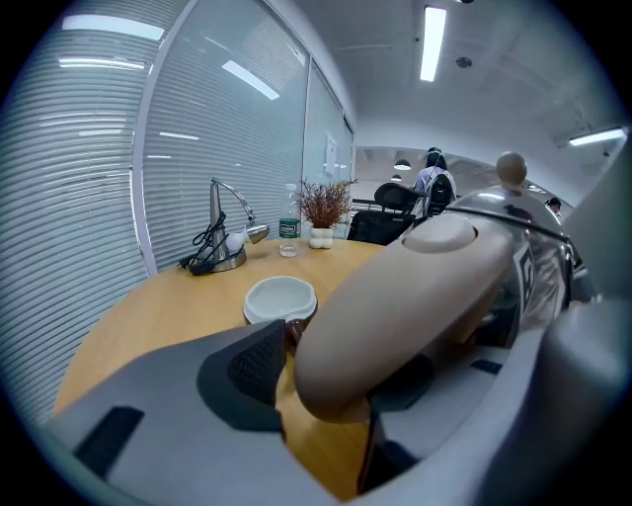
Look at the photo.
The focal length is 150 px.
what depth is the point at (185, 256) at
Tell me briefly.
About 486 mm.
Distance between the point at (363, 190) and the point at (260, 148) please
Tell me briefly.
Just about 3663 mm.
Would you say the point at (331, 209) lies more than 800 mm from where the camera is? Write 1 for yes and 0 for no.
0
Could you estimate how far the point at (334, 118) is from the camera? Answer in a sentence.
That's 1544 mm.
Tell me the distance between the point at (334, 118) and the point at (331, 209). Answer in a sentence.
That's roughly 1903 mm.
